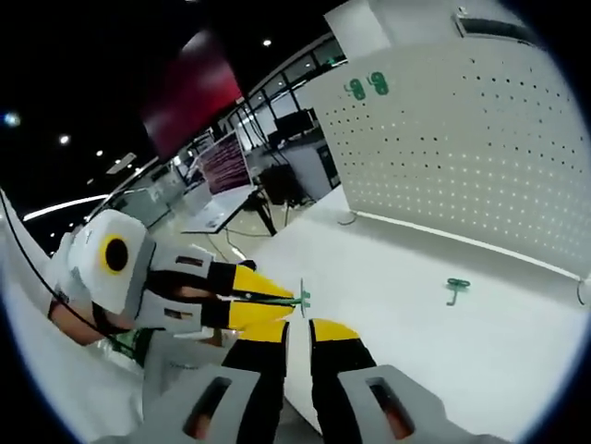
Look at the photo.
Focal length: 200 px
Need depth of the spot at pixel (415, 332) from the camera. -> 22.1 cm
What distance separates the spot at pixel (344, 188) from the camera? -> 51.2 cm
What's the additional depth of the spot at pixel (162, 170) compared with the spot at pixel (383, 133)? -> 454.5 cm
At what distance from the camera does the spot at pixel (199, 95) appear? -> 48.5 cm
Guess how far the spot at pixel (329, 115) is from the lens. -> 38.8 cm
